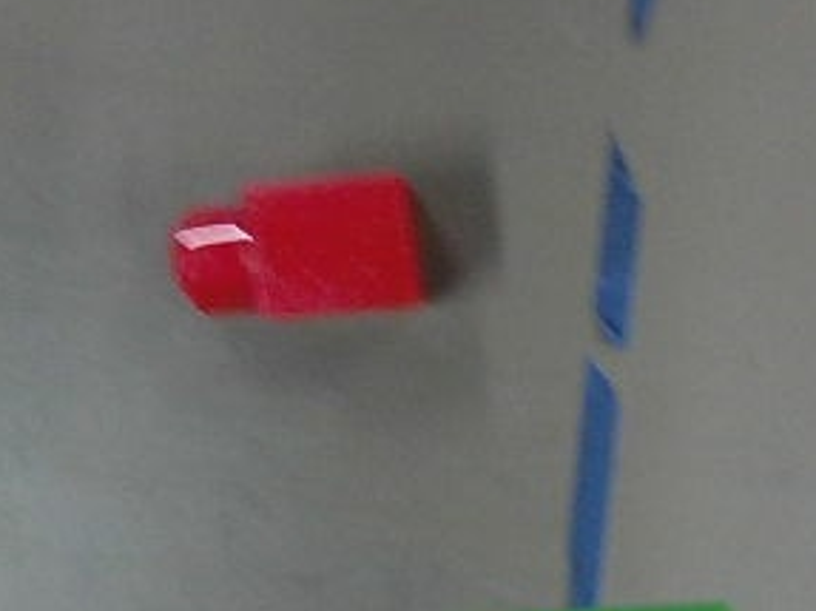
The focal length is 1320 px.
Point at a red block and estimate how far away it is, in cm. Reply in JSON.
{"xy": [314, 245], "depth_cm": 30.6}
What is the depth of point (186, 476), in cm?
34.1
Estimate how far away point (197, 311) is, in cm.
33.8
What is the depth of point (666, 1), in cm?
33.9
